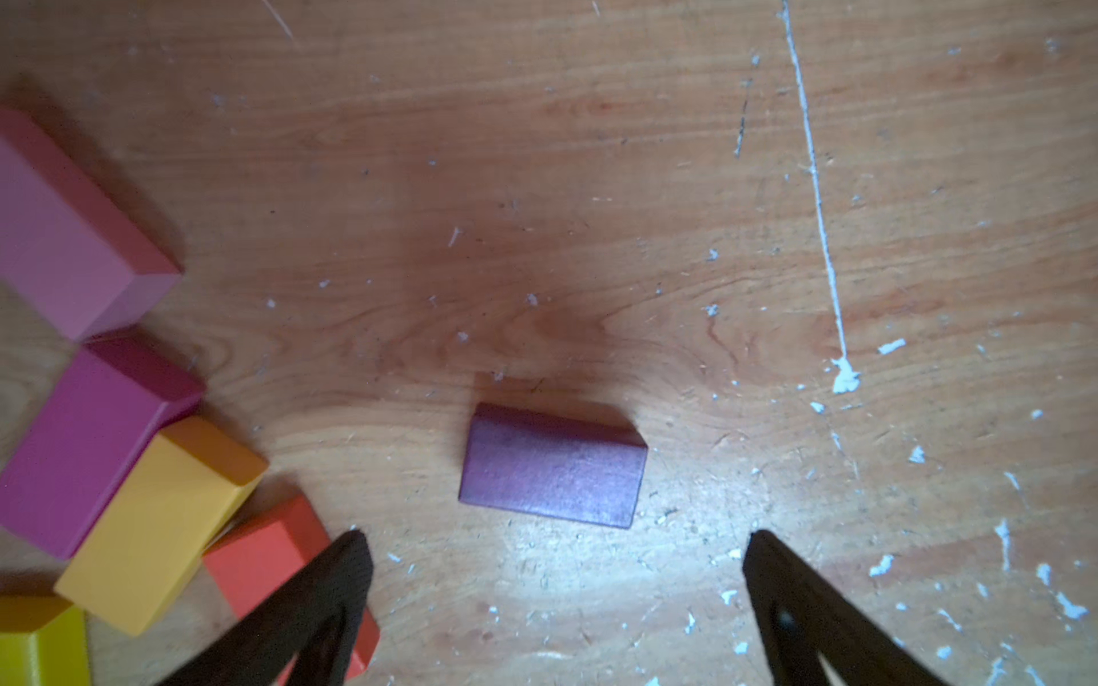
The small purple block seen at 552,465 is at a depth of 12.6 cm.
